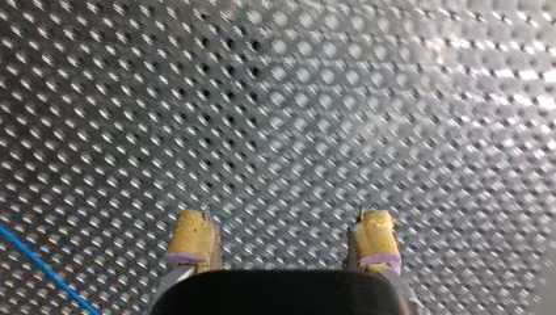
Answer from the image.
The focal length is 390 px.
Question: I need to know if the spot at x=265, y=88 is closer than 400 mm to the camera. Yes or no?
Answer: Yes

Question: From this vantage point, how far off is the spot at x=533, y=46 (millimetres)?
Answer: 311

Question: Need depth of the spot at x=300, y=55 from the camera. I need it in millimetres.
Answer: 313

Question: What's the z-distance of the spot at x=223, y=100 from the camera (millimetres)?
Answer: 324

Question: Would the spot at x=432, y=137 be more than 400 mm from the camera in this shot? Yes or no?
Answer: No

